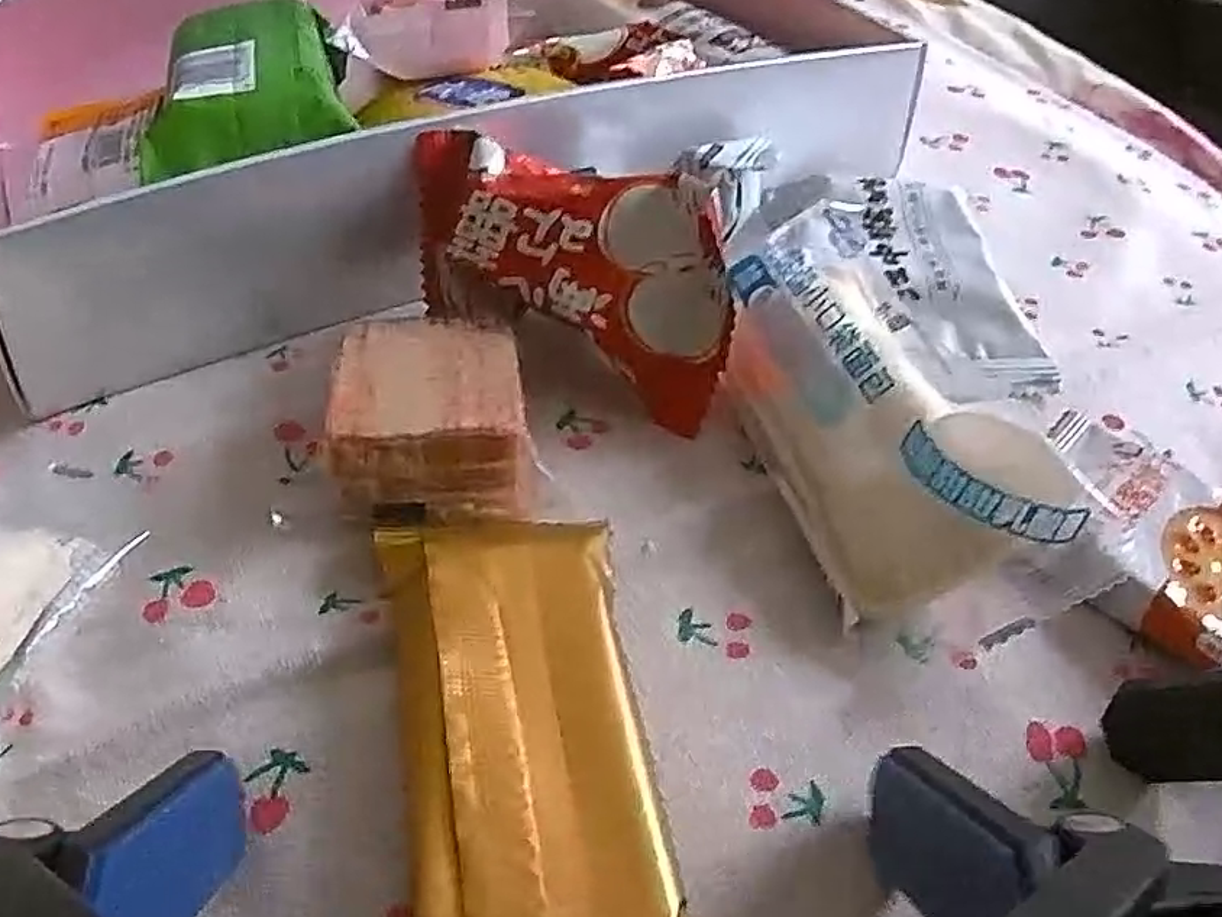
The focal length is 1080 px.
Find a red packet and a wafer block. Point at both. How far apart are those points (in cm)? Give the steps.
Red packet: at (579, 274), depth ~ 20.4 cm
Wafer block: at (427, 412), depth ~ 18.5 cm
Gap in the image plane ~ 3.9 cm
Depth gap = 20.4 - 18.5 = 1.9 cm
Straight-line distance = sqrt(gap in the image plane**2 + depth gap**2) = sqrt(3.9**2 + 1.9**2) = 4.3 cm
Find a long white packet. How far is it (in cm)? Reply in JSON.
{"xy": [898, 433], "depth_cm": 18.0}
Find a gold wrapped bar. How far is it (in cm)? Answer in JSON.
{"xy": [536, 767], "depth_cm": 14.2}
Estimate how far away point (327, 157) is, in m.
0.21
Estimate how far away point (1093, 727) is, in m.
0.16
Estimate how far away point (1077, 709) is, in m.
0.16
